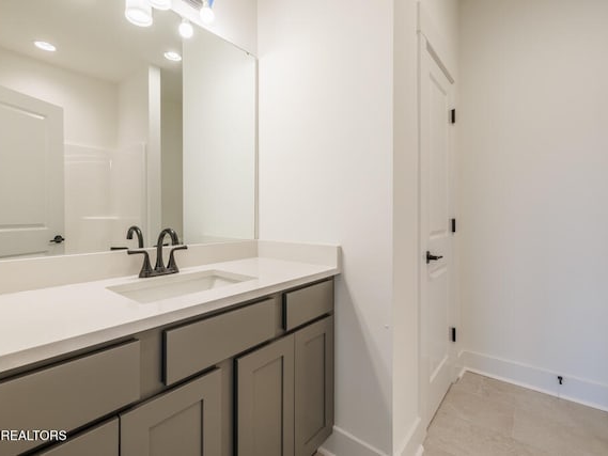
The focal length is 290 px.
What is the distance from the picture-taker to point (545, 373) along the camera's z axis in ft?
6.17

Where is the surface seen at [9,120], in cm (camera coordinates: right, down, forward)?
(-99, -36, 100)

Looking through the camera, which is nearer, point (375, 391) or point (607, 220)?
point (375, 391)

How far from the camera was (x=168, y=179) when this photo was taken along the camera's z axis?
1451 millimetres

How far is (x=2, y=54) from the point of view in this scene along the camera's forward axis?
99 centimetres

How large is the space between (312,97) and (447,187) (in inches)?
41.6

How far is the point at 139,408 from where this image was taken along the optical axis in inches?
28.7

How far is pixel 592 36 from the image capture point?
1.72 meters

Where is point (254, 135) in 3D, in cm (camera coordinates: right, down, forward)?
(-30, -56, 178)

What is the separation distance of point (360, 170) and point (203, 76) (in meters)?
1.03

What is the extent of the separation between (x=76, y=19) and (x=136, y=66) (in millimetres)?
232

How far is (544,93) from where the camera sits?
1.87 m

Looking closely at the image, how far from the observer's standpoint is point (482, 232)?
212 cm

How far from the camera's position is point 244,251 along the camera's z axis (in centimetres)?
169

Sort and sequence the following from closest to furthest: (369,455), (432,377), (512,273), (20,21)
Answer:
(20,21), (369,455), (432,377), (512,273)

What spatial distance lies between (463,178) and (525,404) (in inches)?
59.8

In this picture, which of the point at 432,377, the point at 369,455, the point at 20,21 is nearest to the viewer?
the point at 20,21

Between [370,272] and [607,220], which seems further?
[607,220]

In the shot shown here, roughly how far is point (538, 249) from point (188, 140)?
7.47 ft

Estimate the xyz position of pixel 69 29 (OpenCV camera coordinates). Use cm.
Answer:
(-89, -75, 113)

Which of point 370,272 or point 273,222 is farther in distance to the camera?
point 273,222

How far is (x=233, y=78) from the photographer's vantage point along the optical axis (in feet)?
5.67

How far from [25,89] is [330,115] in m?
1.16
